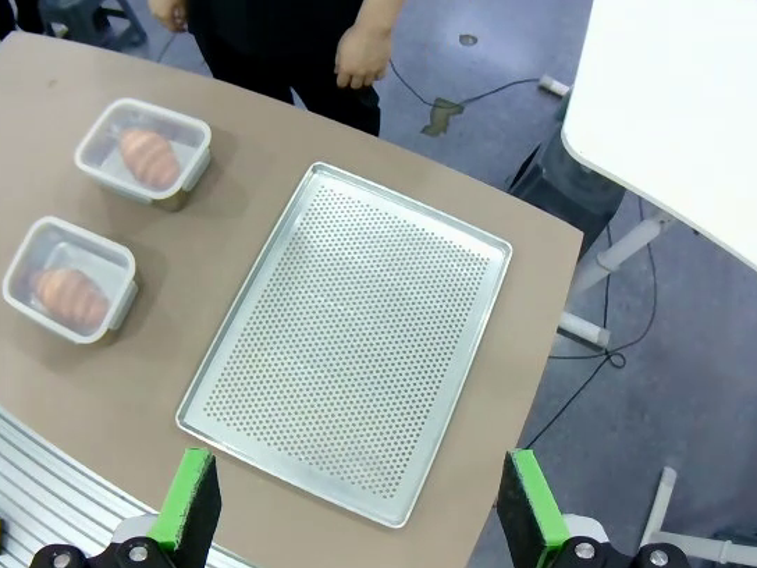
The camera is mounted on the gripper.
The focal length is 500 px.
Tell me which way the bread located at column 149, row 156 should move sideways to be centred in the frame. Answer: Right
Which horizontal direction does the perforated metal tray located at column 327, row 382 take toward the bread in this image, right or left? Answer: Left
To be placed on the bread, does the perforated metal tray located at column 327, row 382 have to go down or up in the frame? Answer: Up
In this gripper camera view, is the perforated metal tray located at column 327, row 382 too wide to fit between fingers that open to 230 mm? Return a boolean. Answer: True
